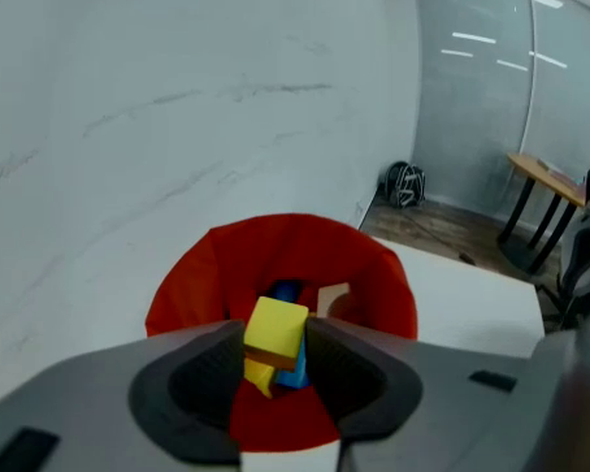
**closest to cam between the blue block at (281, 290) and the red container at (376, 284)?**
the red container

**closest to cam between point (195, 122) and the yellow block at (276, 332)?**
the yellow block at (276, 332)

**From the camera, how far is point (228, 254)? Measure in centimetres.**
16.9 cm

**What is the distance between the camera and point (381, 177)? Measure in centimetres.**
203.3 cm

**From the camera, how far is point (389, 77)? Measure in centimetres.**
119.1 cm

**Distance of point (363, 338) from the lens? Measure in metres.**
0.075 m

